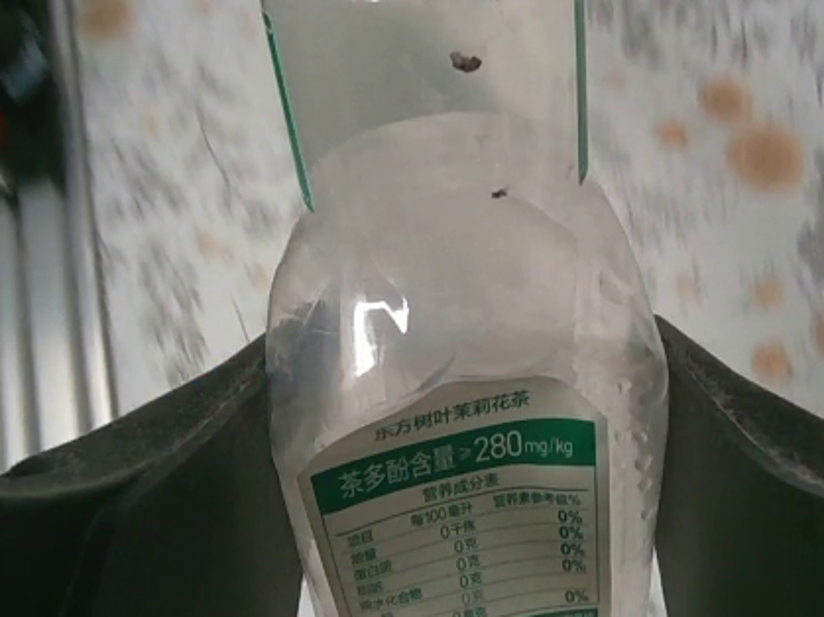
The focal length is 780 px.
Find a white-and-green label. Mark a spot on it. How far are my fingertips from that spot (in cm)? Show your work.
Where the fingertips would meet: at (482, 328), depth ≈ 14.9 cm
White-and-green label: at (459, 515), depth ≈ 9.9 cm
Ahead = object depth - fingertip depth = 9.9 - 14.9 = -5.0 cm
Right of the fingertips ≈ -0.2 cm
Down from the fingertips ≈ 1.8 cm
Total distance = sqrt(ahead^2 + right^2 + down^2) = sqrt((-5.0)^2 + (-0.2)^2 + 1.8^2) = 5.3 cm
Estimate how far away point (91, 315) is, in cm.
43.6
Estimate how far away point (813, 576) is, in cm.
6.2
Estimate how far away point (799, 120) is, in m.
0.437
